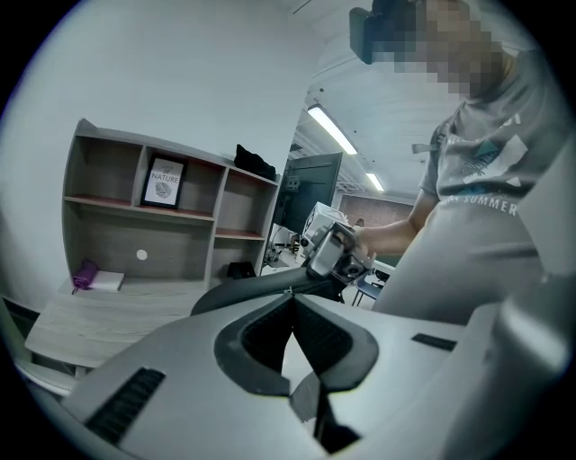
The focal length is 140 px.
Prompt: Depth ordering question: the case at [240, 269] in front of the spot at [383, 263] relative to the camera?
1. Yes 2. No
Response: 1

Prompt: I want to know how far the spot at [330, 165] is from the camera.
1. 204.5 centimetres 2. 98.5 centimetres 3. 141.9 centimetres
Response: 2

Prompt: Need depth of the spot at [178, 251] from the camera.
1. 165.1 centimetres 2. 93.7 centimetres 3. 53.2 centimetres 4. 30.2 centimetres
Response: 3

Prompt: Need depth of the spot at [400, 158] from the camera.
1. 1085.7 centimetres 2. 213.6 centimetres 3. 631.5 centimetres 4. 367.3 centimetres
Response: 2

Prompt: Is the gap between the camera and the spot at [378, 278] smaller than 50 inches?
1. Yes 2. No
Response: 2

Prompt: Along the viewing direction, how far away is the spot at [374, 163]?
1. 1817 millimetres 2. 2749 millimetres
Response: 2

